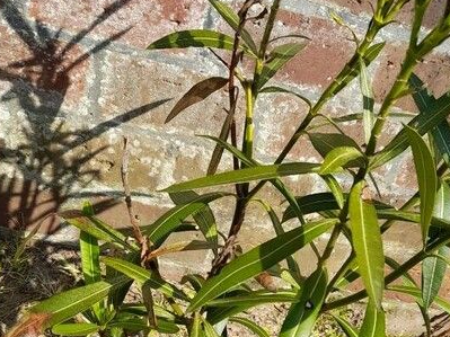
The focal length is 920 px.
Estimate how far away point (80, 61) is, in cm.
107.6
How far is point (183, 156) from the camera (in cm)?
117.3
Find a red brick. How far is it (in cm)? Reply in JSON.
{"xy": [158, 91], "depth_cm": 110.6}
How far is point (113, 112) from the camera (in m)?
1.128
